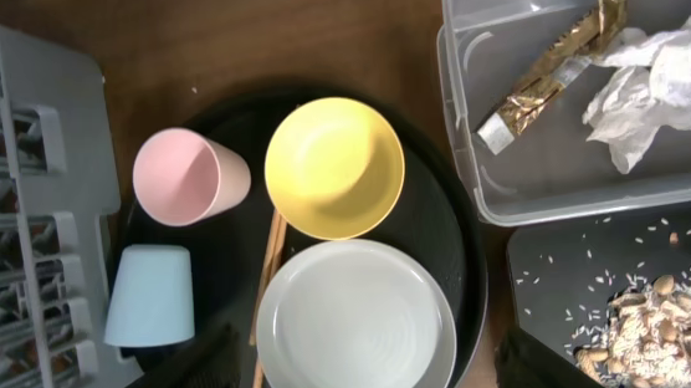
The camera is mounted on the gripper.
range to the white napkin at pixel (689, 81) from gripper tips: 0.361 m
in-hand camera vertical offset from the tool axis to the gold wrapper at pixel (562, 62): 0.033 m up
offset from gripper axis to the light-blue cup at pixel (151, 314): 0.192 m left, then 0.169 m down
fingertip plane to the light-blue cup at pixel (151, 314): 0.205 m
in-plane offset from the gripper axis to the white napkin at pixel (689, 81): 0.253 m right, then 0.023 m up
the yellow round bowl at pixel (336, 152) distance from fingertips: 0.299 m
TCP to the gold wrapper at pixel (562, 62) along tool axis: 0.287 m
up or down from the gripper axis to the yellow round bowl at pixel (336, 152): down
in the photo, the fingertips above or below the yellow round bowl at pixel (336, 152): below
